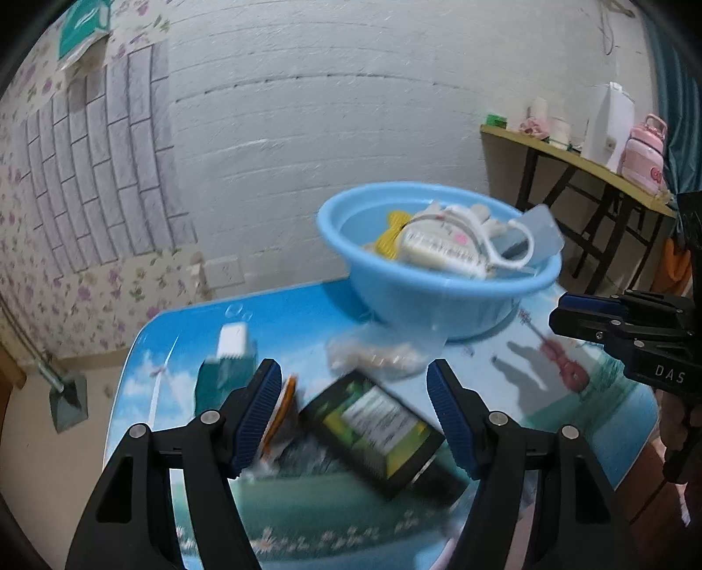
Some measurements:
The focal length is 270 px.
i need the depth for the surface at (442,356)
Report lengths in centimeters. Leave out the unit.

23.3

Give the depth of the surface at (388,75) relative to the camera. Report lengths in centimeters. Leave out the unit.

52.1

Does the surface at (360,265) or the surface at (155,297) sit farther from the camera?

surface at (155,297)

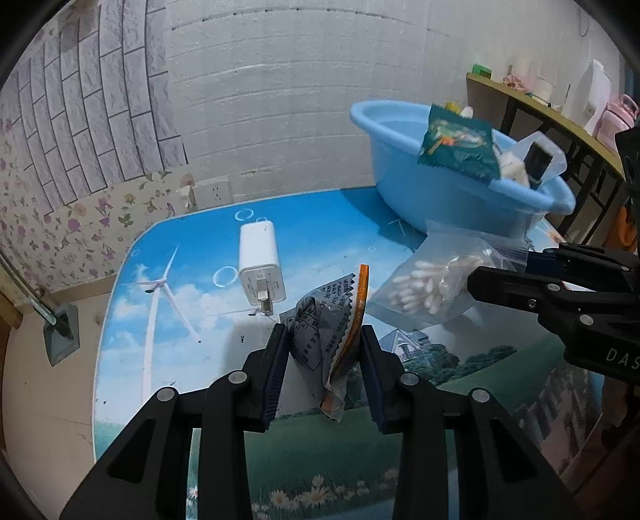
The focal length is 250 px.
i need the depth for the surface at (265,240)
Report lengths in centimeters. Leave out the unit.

15.7

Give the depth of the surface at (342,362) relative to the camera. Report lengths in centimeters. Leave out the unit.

9.9

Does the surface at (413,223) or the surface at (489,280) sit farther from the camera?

surface at (413,223)

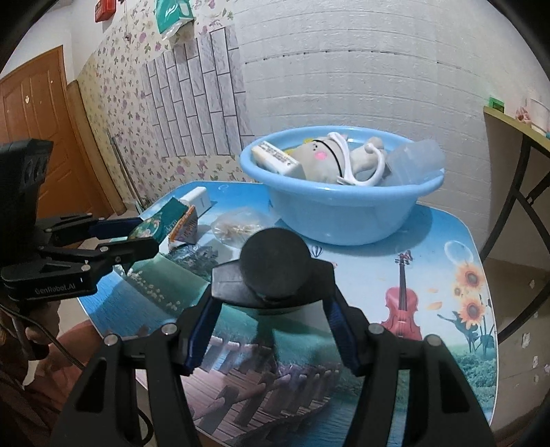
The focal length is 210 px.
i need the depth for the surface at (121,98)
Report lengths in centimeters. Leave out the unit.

86.8

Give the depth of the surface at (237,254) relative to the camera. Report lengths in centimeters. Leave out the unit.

24.5

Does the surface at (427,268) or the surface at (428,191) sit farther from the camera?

surface at (427,268)

